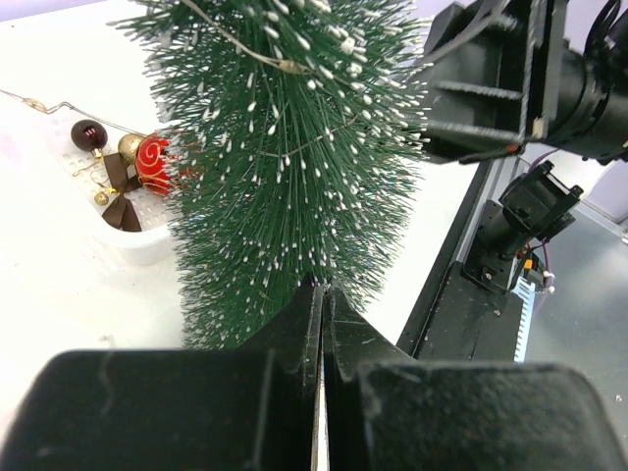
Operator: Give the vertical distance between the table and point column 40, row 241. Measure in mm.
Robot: 0mm
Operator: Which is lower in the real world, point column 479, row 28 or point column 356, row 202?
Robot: Point column 356, row 202
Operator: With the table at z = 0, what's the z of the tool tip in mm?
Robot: 253mm
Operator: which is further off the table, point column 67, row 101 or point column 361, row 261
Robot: Point column 361, row 261
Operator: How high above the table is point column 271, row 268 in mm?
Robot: 241mm
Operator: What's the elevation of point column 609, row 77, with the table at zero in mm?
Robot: 314mm
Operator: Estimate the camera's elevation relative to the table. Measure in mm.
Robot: 376mm
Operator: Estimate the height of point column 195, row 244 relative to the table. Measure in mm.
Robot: 230mm
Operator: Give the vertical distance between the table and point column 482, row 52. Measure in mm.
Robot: 308mm
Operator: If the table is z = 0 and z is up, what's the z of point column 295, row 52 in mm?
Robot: 318mm
